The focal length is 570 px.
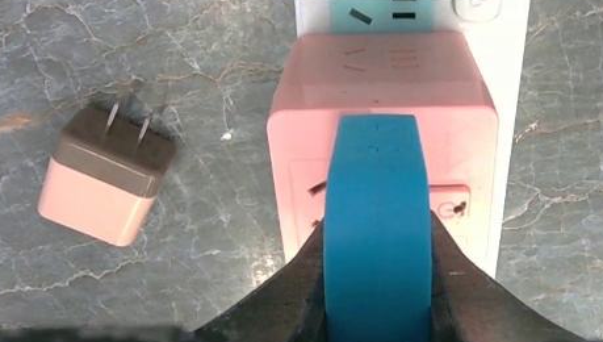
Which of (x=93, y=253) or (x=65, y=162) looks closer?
(x=65, y=162)

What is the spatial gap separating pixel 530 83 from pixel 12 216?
0.787ft

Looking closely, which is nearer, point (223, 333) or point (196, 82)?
point (223, 333)

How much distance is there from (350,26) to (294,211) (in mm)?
69

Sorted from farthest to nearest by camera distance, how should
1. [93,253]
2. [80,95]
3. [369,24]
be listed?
[93,253]
[80,95]
[369,24]

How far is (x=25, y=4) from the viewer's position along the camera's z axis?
228mm

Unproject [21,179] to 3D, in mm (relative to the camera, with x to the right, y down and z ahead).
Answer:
(-122, 3, 272)

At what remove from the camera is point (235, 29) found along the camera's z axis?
0.22m

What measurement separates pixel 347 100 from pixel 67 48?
14.1 cm

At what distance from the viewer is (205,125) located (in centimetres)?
24.8

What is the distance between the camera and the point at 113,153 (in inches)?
9.08

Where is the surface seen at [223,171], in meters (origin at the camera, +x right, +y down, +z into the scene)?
(-0.033, 0.000, 0.259)

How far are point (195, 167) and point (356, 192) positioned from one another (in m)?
0.17

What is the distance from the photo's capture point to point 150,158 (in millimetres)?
238

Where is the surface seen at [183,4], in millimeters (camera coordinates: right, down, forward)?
(-44, -63, 221)

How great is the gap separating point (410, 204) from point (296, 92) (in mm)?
62

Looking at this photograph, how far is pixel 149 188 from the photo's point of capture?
235 millimetres

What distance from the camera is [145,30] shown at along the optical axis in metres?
0.23

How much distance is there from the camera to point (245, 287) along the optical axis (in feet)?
0.97

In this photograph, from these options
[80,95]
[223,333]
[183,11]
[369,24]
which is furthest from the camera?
[80,95]

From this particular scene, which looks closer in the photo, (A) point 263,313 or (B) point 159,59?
(A) point 263,313

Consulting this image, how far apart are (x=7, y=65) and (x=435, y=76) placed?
0.18 metres

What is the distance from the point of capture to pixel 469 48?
0.18 m
